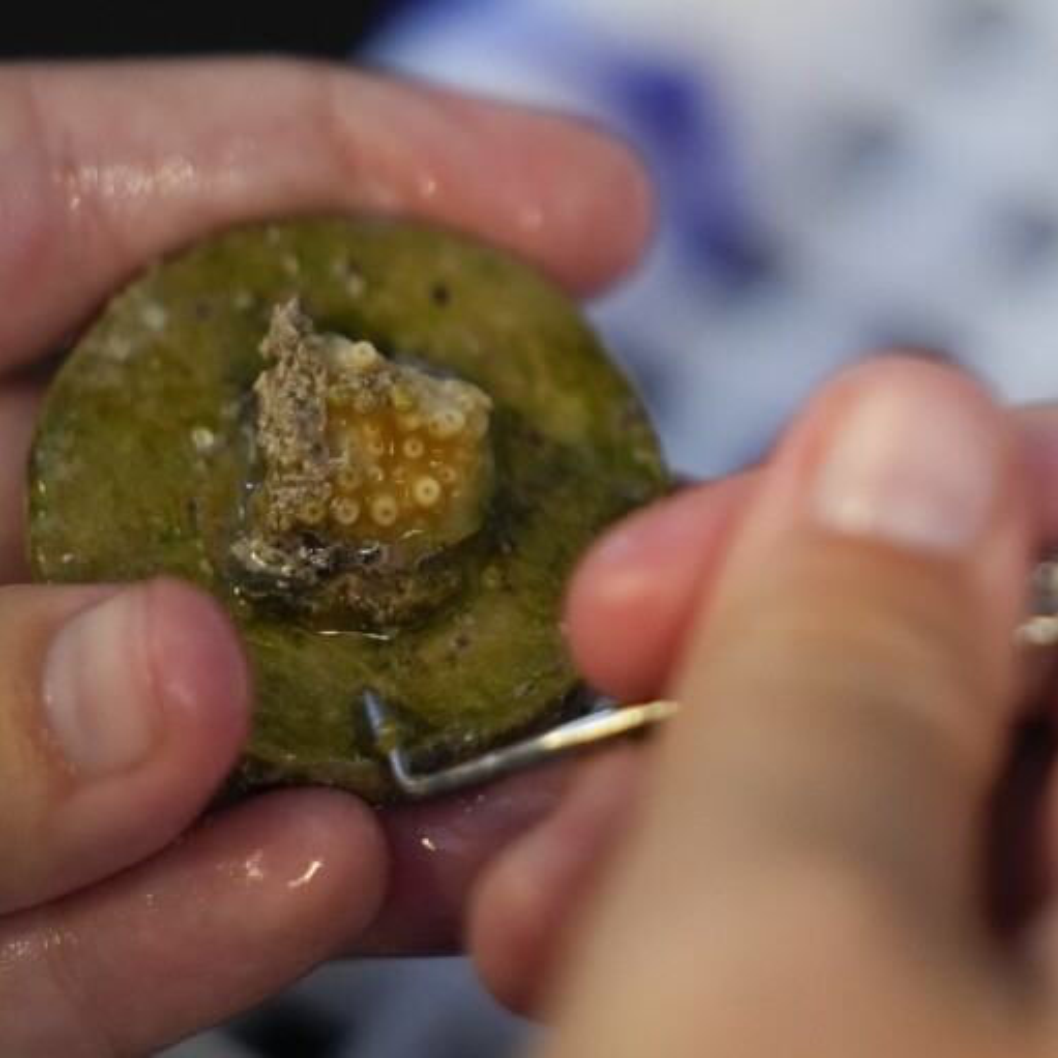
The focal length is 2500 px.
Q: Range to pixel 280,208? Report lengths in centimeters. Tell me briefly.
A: Looking through the camera, pixel 280,208 is about 22.4 cm away.
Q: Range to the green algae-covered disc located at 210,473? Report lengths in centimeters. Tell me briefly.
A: Looking through the camera, the green algae-covered disc located at 210,473 is about 20.2 cm away.
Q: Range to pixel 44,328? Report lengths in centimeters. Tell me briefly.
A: Looking through the camera, pixel 44,328 is about 22.2 cm away.
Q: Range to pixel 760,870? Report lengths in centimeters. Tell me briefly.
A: Looking through the camera, pixel 760,870 is about 13.4 cm away.
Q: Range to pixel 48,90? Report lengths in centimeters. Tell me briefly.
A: Looking through the camera, pixel 48,90 is about 22.3 cm away.
